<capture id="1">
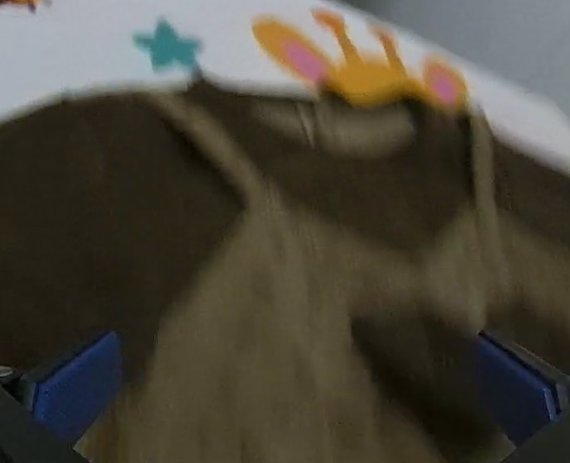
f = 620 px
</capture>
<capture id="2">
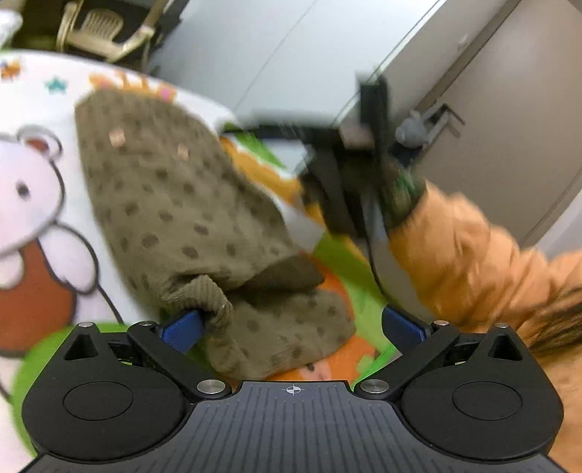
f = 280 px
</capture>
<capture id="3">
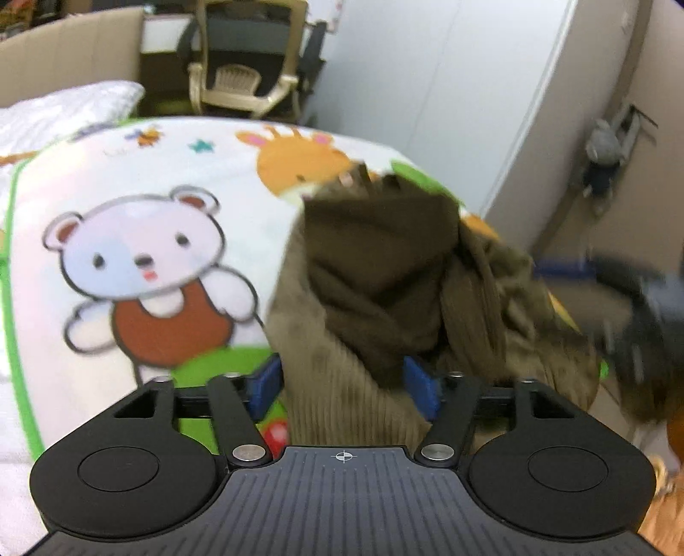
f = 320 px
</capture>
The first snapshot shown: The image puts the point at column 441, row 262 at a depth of 30 centimetres.
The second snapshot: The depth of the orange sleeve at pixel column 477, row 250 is 26 centimetres.
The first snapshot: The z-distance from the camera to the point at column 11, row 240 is 21 centimetres.
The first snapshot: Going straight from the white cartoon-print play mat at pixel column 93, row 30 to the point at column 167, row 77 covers 5 centimetres.
